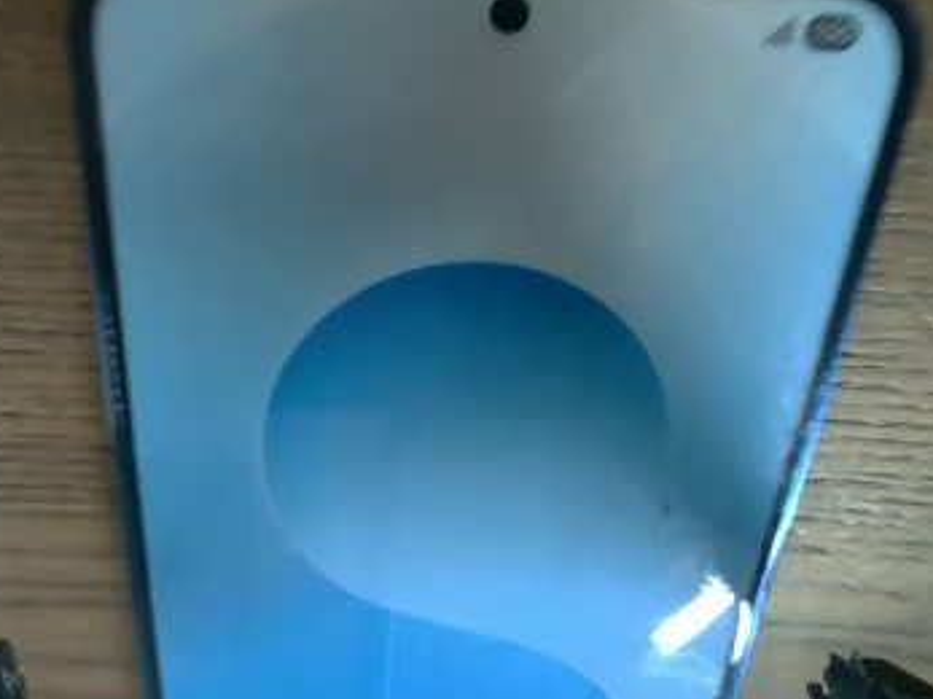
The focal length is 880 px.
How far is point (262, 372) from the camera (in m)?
0.092
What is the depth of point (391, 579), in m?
0.105
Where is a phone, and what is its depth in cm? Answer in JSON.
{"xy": [490, 173], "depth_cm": 8.3}
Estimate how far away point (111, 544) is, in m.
0.109
